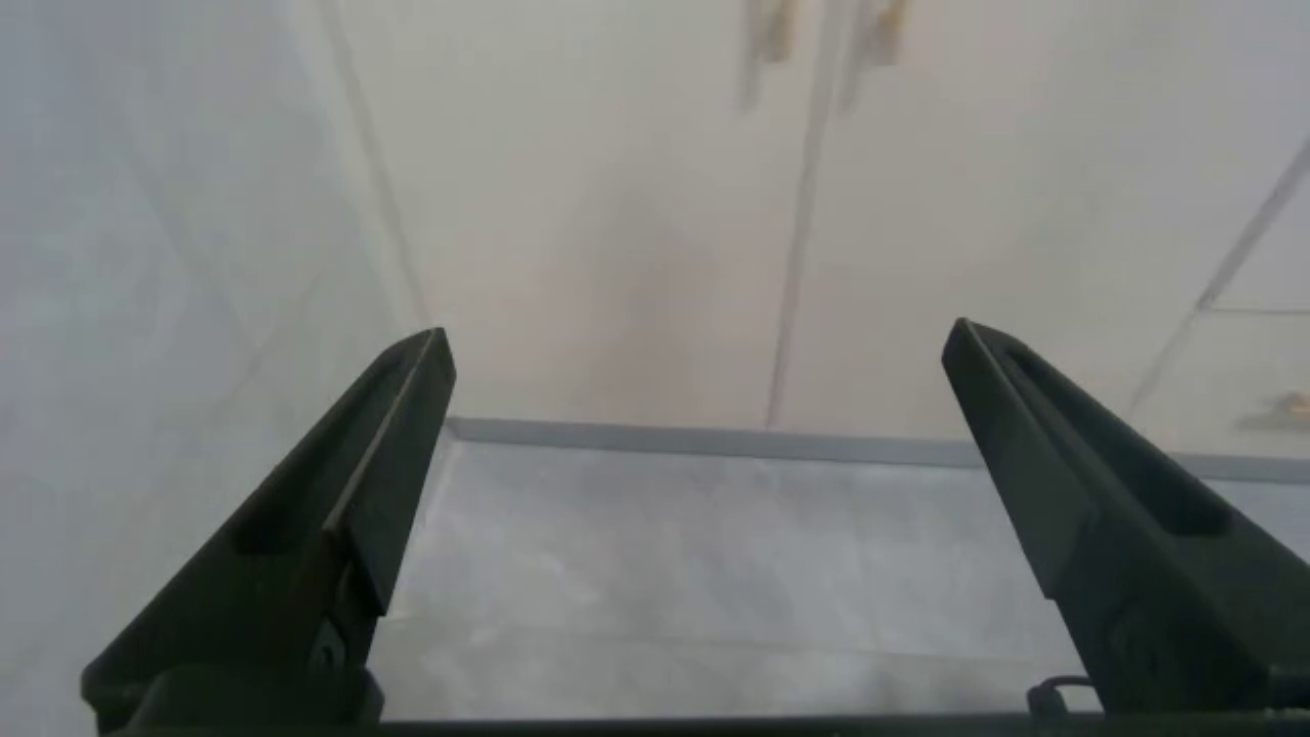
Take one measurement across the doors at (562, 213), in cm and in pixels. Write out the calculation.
Physical span ≈ 36.1 cm
Endpoints: (402, 213), (795, 213)
Span in pixels = 795 - 402 = 393 px
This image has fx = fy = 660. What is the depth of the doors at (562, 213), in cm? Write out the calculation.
Depth = focal length · physical span / span in pixels = 660 · 36.1 / 393 = 60.6 cm
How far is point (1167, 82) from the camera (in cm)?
48.9
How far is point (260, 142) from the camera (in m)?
0.49
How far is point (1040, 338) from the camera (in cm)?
65.9
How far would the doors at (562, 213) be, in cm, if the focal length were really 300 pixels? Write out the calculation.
Depth = focal length · physical span / span in pixels = 300 · 36.1 / 393 = 27.6 cm
